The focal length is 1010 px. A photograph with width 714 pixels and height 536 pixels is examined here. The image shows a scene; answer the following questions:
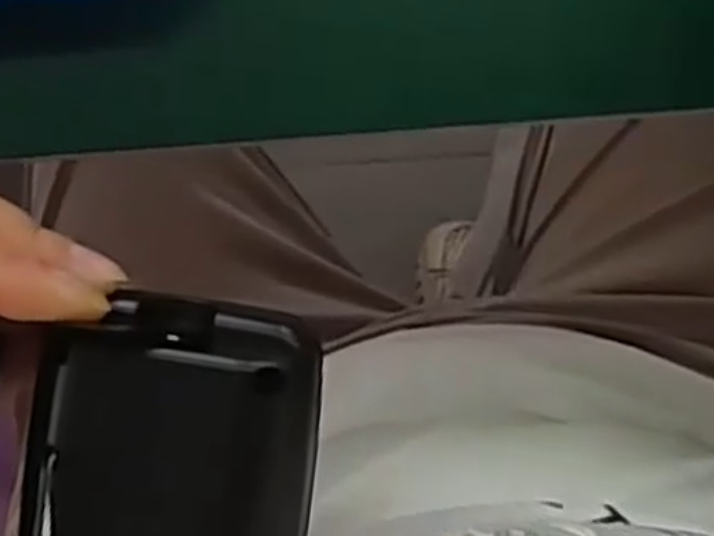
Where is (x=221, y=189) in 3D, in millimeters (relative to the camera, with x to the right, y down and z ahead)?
(-72, -42, 532)

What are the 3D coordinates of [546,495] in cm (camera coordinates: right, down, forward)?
(5.3, 6.4, 30.4)

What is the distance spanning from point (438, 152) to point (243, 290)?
1.393 feet

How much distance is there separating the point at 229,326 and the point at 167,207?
0.298 m

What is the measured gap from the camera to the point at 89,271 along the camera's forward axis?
229 millimetres

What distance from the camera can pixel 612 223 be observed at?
51.6 centimetres

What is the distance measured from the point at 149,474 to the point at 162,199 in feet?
0.994

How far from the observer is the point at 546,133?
0.579m

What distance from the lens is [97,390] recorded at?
23.0 centimetres

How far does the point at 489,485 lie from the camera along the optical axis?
0.310 m

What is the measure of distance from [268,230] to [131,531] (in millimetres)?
315

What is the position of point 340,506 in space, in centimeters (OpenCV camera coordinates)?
(-0.6, 6.8, 30.4)

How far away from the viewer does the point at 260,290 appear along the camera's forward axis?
52.6 cm

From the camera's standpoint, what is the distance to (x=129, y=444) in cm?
23.1

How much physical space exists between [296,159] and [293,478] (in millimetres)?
681

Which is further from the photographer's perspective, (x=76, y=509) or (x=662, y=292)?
(x=662, y=292)

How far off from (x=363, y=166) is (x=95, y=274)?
0.687 metres

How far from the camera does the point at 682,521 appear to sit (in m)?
0.298

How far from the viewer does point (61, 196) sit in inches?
20.98
